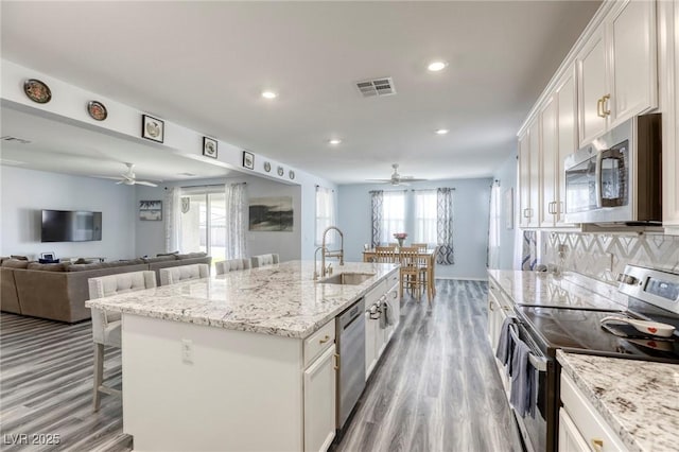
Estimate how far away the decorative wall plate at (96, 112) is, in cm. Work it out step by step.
Opposite edges: (86, 110), (107, 110)
Physical size ≈ 19.0 cm
Size in pixels = 107 - 86 = 21 px
Focal length ≈ 310 px
Distance from the camera = focal length × physical size / size in pixels = 310 × 19.0 / 21 = 280.5 cm
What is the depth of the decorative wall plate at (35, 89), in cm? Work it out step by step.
Opposite edges: (23, 91), (51, 91)
Physical size ≈ 21.7 cm
Size in pixels = 51 - 23 = 28 px
Distance from the camera = focal length × physical size / size in pixels = 310 × 21.7 / 28 = 240.2 cm
